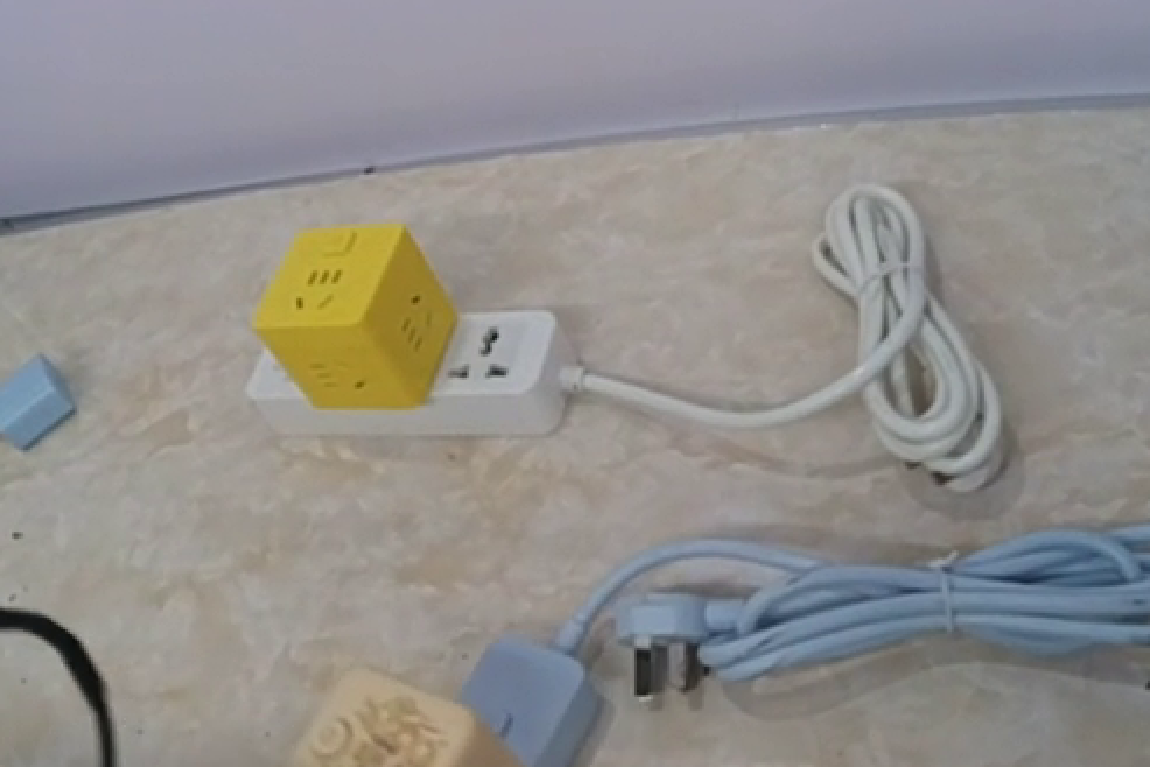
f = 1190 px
Looking at this image, is the yellow cube at (x=355, y=315) too wide for a gripper whose fingers open to 8 inches? Answer yes or no. no
Where the white plug at (x=505, y=362) currently is, that's where the yellow cube at (x=355, y=315) should go; what's the move in the camera's left/right, up/down and forward/back directions? Measure in inches. right: 2.3, down: 0.5, forward: 1.8
